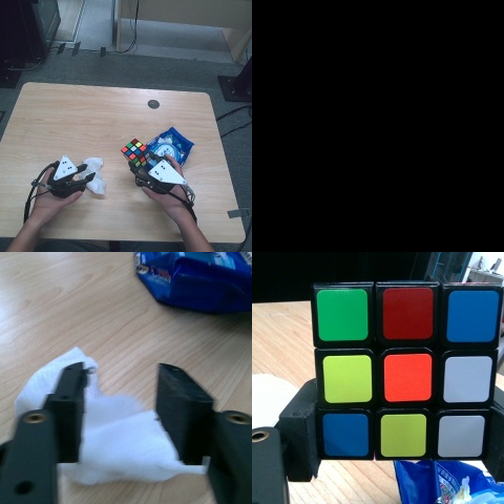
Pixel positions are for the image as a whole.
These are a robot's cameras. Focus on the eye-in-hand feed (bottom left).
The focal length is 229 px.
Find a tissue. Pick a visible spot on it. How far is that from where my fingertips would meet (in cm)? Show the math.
Where the fingertips would meet: at (117, 393), depth ~ 11.4 cm
Tissue: at (114, 434), depth ~ 15.6 cm
Ahead = object depth - fingertip depth = 15.6 - 11.4 = 4.2 cm
Right of the fingertips ~ 0.2 cm
Down from the fingertips ~ 3.1 cm
Distance = sqrt(ahead**2 + right**2 + down**2) = sqrt(4.2**2 + 0.2**2 + 3.1**2) = 5.2 cm
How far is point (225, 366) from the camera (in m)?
0.20
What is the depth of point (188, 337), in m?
0.22
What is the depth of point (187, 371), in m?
0.20
